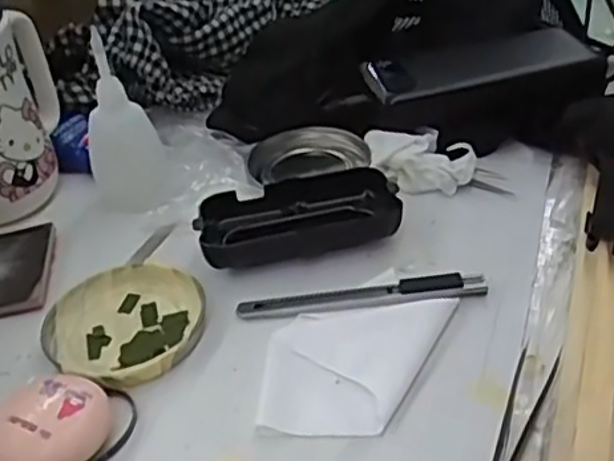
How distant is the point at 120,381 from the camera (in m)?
0.358

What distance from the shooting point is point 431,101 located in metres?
0.484

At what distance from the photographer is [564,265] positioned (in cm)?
40.4

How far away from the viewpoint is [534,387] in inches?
13.52

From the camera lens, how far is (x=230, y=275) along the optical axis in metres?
0.413

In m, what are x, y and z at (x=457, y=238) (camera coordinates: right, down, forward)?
(0.087, 0.005, 0.441)

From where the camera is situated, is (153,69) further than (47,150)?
Yes

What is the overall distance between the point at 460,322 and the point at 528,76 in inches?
7.47

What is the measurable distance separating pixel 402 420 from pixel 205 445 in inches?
3.34

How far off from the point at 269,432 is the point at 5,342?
15.0cm

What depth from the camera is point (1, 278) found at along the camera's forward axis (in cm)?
42.6

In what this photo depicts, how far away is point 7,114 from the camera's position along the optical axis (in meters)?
0.449

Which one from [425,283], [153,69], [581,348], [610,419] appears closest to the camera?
[610,419]

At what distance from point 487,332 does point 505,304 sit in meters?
0.027

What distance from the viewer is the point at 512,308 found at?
1.275ft

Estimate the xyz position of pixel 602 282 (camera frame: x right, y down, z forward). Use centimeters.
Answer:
(14.9, 2.6, 38.4)

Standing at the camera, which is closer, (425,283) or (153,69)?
(425,283)

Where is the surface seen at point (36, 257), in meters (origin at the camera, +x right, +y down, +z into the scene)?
(-0.151, 0.015, 0.438)

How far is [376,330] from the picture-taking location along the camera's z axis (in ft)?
1.233

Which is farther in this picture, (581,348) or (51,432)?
(581,348)

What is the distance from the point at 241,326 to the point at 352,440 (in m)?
0.091

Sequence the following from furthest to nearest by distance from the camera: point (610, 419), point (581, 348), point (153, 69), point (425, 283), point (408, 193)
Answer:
point (153, 69)
point (408, 193)
point (425, 283)
point (581, 348)
point (610, 419)

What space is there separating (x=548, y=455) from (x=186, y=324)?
182mm
